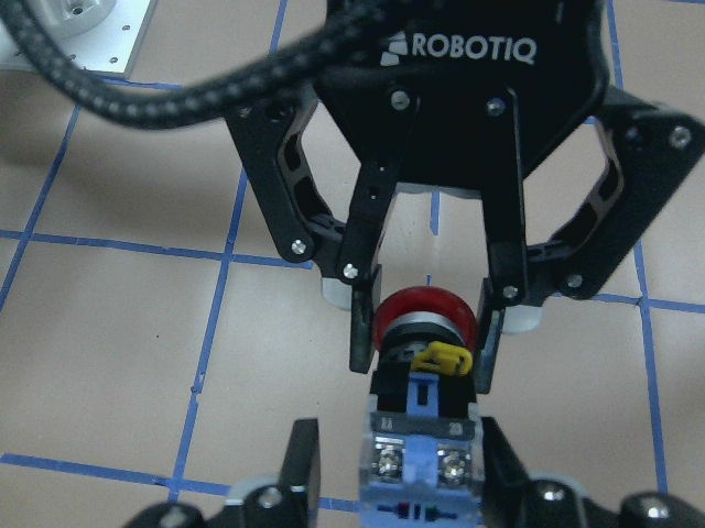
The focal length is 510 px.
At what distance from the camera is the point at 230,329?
56.8 centimetres

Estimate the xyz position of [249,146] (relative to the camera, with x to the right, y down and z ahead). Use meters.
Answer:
(-0.034, -0.038, 0.165)

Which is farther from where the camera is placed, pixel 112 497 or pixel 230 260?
pixel 230 260

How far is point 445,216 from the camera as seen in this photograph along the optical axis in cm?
61.8

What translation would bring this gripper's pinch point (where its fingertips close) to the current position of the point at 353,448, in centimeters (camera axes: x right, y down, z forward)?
(-1.3, 12.9, 35.9)

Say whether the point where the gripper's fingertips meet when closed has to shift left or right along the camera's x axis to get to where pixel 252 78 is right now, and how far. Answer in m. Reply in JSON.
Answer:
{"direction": "left", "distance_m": 0.032}

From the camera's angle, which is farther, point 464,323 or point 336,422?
point 336,422

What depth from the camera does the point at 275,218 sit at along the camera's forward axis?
6.90 inches

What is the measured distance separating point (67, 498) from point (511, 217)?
540mm

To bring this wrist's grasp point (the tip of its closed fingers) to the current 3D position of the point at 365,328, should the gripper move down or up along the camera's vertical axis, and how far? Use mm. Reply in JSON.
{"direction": "up", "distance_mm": 34}

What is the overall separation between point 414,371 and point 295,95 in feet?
0.304

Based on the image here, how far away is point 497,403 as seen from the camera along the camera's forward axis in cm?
53.5

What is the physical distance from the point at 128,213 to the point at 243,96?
1.900ft

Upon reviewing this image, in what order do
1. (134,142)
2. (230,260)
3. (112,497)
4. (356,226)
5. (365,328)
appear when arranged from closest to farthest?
1. (356,226)
2. (365,328)
3. (112,497)
4. (230,260)
5. (134,142)

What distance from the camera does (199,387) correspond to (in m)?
0.544

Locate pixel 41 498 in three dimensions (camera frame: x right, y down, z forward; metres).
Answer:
(-0.310, 0.233, 0.504)

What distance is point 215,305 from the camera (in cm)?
57.9

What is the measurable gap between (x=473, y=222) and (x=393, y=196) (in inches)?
18.57

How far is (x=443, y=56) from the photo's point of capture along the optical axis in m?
0.142

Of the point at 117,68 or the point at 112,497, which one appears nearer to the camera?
the point at 112,497

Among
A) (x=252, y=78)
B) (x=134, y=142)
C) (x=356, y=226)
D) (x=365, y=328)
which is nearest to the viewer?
(x=252, y=78)

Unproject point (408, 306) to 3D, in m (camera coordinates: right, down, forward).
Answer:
(0.019, 0.015, 0.184)

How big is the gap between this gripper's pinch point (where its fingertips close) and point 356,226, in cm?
7.2

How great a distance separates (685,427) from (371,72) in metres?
0.551

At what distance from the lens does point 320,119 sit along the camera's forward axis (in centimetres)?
67.4

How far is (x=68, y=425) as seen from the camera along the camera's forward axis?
53.0cm

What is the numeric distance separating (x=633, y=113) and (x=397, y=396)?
0.103 meters
